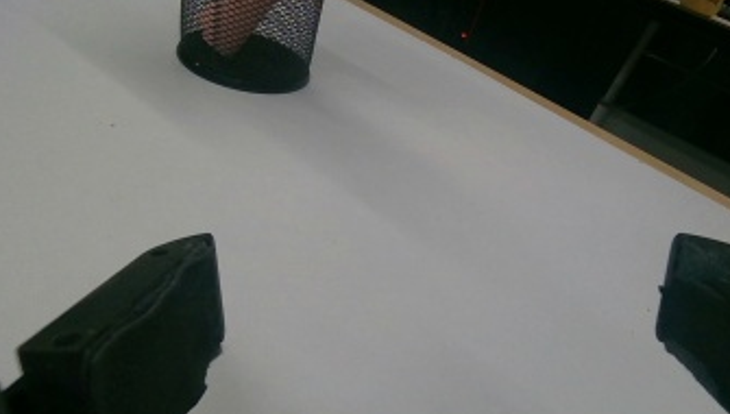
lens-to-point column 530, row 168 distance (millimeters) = 318
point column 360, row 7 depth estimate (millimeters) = 537
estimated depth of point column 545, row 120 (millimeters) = 403
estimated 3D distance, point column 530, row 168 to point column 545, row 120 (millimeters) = 107
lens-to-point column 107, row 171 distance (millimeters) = 202
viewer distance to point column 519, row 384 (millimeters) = 170
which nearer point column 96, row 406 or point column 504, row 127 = point column 96, row 406
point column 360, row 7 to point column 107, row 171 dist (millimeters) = 407
